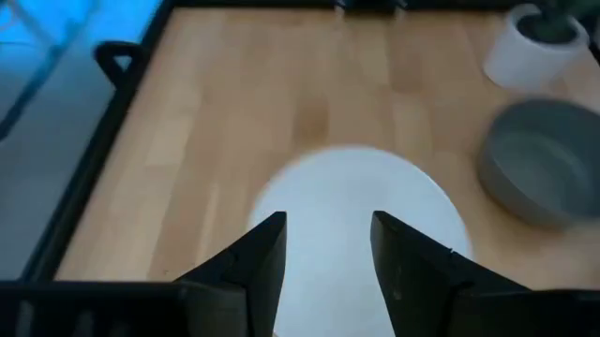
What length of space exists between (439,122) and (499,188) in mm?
125

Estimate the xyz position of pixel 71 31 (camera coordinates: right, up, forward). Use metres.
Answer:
(-1.519, 0.924, 1.972)

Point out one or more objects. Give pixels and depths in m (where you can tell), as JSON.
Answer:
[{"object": "grey bowl", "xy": [548, 168], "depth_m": 0.370}, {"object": "white bowl", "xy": [360, 211]}, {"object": "spiky green plant", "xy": [560, 14], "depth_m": 0.359}]

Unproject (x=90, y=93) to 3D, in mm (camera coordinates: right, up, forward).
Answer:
(-1189, 440, 1682)

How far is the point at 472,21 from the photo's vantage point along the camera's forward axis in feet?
1.71

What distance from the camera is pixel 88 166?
37.0 cm

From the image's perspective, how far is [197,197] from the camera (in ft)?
1.18

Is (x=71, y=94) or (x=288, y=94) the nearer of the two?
(x=288, y=94)

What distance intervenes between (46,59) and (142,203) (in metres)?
2.15

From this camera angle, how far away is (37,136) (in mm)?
1538

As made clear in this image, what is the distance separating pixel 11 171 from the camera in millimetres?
1433

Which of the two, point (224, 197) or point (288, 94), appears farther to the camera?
point (288, 94)

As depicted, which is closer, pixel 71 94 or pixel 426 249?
pixel 426 249

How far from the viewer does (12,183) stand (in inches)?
55.07

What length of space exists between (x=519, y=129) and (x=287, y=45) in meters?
0.36

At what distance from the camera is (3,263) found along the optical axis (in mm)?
1208

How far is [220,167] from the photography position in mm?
383

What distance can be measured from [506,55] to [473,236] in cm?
26.4
